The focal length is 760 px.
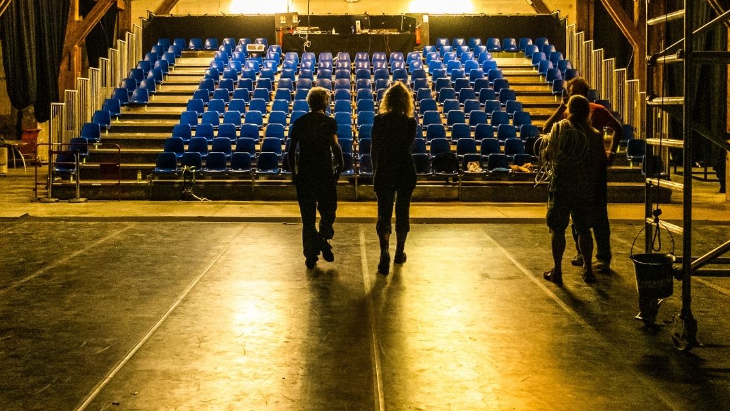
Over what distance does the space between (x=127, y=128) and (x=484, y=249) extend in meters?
10.5

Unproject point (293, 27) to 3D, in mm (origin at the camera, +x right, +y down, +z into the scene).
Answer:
(-2160, -5398, 22569)

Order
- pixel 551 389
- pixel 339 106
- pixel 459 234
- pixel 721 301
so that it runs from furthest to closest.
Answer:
pixel 339 106 > pixel 459 234 > pixel 721 301 > pixel 551 389

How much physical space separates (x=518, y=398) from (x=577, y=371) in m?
0.56

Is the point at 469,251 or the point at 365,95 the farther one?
the point at 365,95

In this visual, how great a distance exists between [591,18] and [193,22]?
475 inches

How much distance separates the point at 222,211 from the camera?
10874 mm

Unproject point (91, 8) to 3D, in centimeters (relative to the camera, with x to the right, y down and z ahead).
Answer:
(-743, -536, 1991)

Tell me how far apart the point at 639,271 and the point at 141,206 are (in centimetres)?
843

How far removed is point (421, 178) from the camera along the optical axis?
13082 mm

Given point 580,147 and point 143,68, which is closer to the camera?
point 580,147

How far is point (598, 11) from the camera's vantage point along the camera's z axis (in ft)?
74.6

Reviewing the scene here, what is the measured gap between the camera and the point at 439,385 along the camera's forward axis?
11.8 feet

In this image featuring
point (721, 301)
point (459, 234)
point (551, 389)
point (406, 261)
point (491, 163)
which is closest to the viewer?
point (551, 389)

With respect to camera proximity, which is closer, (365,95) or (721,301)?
(721,301)

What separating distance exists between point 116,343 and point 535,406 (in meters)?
2.29

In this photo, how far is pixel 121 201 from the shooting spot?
41.2 feet

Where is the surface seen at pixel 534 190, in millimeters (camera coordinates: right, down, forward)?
(2845, -269, 12907)

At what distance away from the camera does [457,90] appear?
17.3 metres

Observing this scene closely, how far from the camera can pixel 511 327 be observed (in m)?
4.73

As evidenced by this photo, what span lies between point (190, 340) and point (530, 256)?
4.02 metres

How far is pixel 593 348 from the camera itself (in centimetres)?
429

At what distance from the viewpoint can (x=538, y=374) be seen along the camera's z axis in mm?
3812
